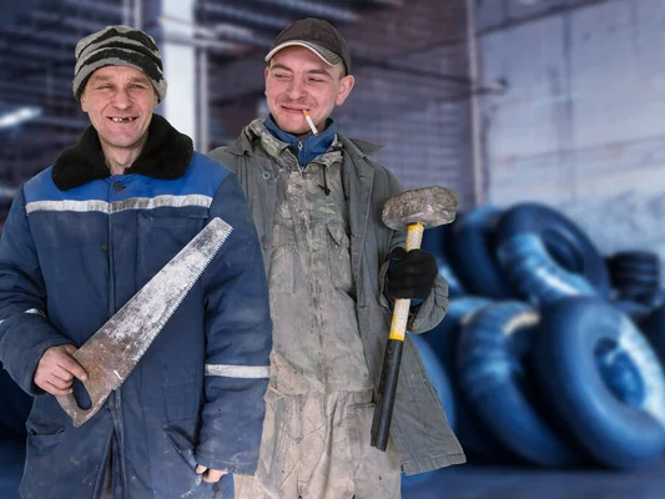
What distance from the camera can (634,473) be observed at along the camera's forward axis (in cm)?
399

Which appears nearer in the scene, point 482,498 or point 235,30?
point 482,498

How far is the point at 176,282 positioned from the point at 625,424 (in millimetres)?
3216

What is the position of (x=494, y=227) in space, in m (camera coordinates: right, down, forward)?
(1.13, -0.15, 5.71)

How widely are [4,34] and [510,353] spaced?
22.1ft

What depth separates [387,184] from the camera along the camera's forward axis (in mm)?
1822

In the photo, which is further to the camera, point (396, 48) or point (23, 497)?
point (396, 48)

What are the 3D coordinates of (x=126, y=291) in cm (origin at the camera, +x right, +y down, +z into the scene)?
(-33, 7, 132)

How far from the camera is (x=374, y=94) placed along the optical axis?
7.67 m

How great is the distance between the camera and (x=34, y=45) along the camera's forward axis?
29.1 feet

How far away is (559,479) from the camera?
3856 millimetres

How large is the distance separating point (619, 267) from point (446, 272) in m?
1.67

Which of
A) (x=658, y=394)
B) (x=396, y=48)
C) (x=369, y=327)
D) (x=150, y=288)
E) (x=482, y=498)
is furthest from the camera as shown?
(x=396, y=48)

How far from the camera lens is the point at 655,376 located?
4.37 meters

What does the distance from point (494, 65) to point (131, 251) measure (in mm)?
6548

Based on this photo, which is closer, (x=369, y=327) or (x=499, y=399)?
(x=369, y=327)

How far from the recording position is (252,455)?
1.33m

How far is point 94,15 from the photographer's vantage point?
7089 millimetres

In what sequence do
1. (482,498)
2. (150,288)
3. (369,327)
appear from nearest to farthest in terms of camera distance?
(150,288) → (369,327) → (482,498)

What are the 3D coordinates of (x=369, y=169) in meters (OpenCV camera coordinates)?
(0.08, -0.18, 1.80)

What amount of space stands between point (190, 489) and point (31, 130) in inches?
433

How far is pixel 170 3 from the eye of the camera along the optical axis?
200 inches

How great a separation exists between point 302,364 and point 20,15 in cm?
705
